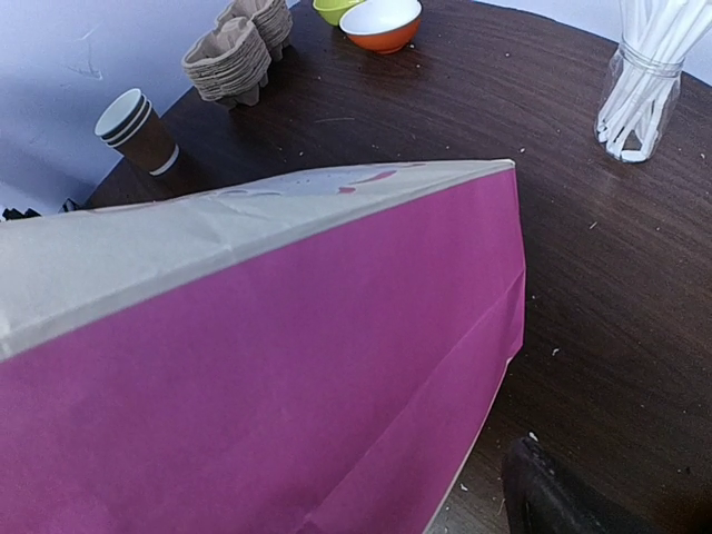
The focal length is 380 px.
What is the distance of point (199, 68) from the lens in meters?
0.425

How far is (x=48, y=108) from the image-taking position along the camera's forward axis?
473 mm

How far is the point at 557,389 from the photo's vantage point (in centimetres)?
25.2

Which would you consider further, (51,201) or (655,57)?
(51,201)

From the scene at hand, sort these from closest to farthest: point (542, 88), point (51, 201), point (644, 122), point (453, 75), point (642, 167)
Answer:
point (644, 122) < point (642, 167) < point (542, 88) < point (453, 75) < point (51, 201)

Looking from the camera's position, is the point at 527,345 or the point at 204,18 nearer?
the point at 527,345

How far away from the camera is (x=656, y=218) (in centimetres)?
28.1

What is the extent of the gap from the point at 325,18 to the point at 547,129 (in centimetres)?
40.6

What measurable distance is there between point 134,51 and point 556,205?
2.419 feet

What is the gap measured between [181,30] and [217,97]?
296 mm

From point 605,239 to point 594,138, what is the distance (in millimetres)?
126

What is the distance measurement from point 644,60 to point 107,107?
80.6 cm

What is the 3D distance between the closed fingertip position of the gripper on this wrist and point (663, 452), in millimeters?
273

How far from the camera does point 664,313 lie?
0.246 meters

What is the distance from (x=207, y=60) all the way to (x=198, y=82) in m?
0.041

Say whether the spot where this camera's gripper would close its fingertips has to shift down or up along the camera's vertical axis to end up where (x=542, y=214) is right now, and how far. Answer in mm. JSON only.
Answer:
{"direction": "up", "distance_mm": 100}

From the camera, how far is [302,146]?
0.441 m

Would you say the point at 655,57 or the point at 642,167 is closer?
the point at 655,57

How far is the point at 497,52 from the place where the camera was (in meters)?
0.431

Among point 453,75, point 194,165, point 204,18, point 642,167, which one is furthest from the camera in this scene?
point 204,18

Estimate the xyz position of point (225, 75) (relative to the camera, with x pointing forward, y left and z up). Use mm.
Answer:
(437, 181, 251)

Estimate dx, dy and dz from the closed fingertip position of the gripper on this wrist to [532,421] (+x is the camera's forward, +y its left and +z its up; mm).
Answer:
(155, -127, -63)

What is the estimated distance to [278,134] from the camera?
46.4cm

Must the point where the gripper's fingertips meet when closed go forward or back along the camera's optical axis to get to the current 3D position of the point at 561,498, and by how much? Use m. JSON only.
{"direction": "back", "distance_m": 0.032}

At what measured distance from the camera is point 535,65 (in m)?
0.404

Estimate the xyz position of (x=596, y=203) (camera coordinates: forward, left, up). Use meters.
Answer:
(0.306, -0.223, 0.058)

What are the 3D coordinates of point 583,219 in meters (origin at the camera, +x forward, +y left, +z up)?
(0.304, -0.204, 0.041)
